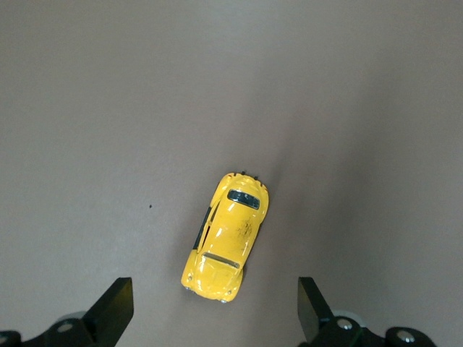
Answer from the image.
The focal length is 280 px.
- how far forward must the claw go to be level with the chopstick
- The camera can't see the chopstick from here.
- Locate the car with one point.
- 226,234
